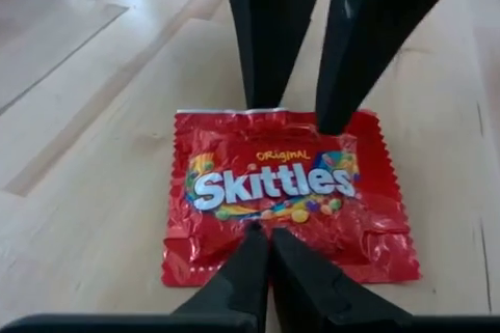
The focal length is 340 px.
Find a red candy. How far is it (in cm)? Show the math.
Location: (264, 171)
Edges: (169, 199), (400, 195)
Size in the image = sqrt((400 - 169)**2 + (199 - 195)**2) = 231 px
True size ~ 8.1 cm
Distance from the camera = focal length * true size / size in the image = 340 * 8.1 / 231 = 11.9 cm
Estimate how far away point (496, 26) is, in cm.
20.3
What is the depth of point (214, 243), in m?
0.11
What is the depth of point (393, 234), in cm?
11.0
